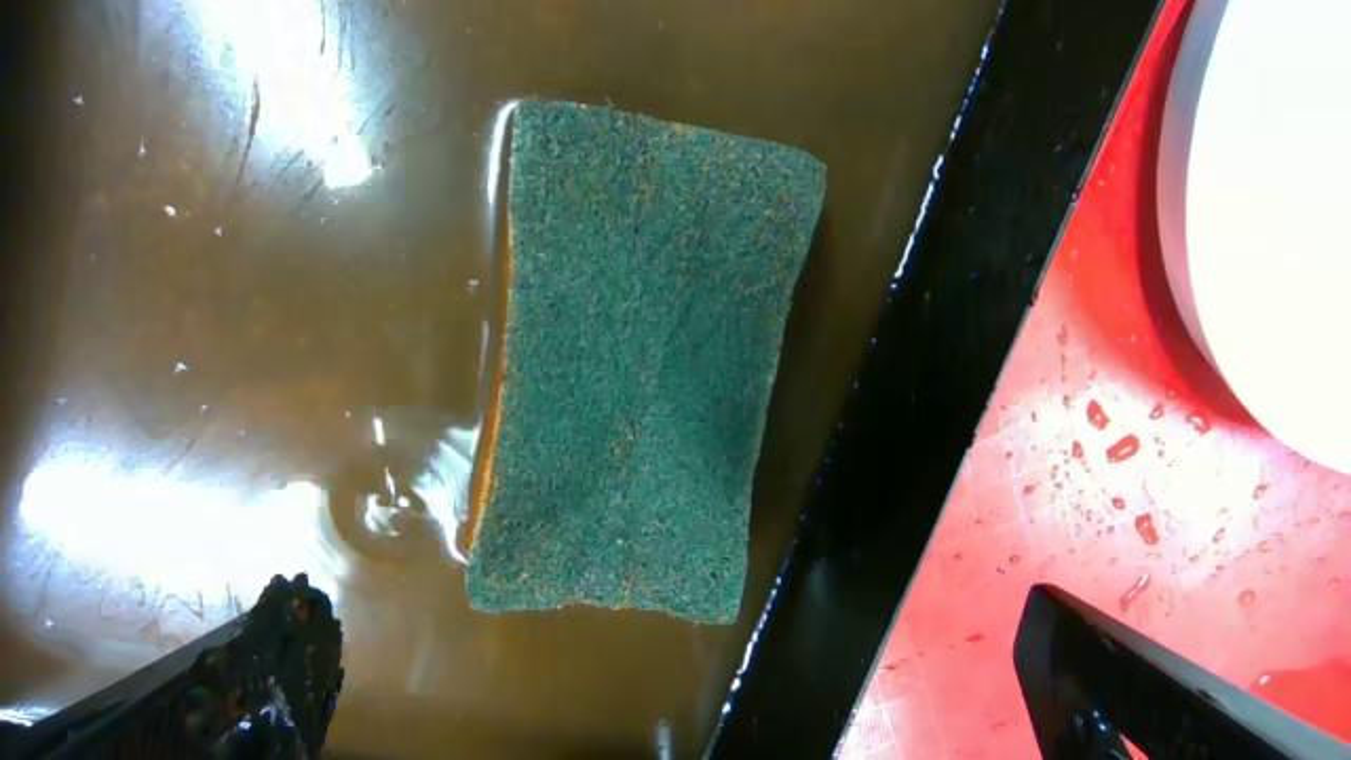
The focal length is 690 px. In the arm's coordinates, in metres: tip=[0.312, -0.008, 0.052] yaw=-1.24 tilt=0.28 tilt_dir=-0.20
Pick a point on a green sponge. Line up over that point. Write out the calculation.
Green sponge: at (632, 391)
Spot straight below the gripper: (637, 500)
Offset right in the image ≈ -0.001 m
Offset up in the image ≈ 0.022 m
Image right, in the arm's axes = (cos(yaw), sin(yaw)) = (cos(-1.24), sin(-1.24)) = (0.325, -0.946)
Image up, in the arm's axes = (-sin(yaw), cos(yaw)) = (0.946, 0.325)
Move = offset right * image right + offset up * image up = -0.001 * (0.325, -0.946) + 0.022 * (0.946, 0.325) = (0.020, 0.008) m
New position = tip + move = (0.312, -0.008) + (0.020, 0.008) = (0.332, 0.000) m
Distance to move = sqrt(0.020^2 + 0.008^2) = 0.022 m
Lined up before the move (within 0.02 m)? 0.022 >= 0.02, so no
